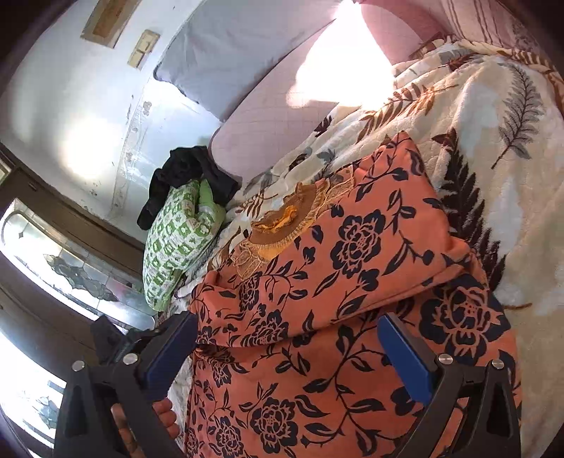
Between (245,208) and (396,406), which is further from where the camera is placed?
(245,208)

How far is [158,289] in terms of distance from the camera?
2.145ft

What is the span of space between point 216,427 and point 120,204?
1.339 meters

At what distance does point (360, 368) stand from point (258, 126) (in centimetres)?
52.0

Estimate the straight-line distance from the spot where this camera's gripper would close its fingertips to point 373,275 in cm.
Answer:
9.0

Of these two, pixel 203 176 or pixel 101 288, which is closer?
pixel 203 176

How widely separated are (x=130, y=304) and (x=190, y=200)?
2.903ft

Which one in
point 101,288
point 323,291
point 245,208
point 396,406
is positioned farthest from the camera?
point 101,288

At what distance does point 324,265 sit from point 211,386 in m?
0.275

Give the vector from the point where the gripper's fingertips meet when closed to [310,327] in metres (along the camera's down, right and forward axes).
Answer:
(0.039, 0.022, 0.068)

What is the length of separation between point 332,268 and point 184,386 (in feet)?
1.370

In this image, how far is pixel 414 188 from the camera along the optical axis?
17.5 cm

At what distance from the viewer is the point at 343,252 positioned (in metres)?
0.219

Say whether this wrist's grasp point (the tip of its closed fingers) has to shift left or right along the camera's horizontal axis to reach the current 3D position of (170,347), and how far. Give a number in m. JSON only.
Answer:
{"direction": "left", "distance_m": 0.051}

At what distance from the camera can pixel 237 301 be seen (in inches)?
13.52

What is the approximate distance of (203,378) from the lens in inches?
12.47

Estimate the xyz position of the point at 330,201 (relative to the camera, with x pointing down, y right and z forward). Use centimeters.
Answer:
(-6.4, 6.2, 28.9)

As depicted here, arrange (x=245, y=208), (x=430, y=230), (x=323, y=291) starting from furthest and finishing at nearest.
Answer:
1. (x=245, y=208)
2. (x=323, y=291)
3. (x=430, y=230)

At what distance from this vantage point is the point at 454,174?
0.162 metres

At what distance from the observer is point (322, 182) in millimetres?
322

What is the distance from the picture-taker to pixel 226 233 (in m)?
0.587

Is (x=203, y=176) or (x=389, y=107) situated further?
(x=203, y=176)

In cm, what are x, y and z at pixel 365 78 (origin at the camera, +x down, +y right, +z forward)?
(-35.1, 16.4, 32.4)

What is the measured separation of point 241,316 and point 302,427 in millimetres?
189

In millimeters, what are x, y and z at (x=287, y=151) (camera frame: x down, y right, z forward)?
(-231, 3, 482)

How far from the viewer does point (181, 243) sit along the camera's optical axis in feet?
1.851

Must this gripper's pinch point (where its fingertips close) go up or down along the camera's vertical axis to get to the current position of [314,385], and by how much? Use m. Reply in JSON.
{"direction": "down", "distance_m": 0.092}
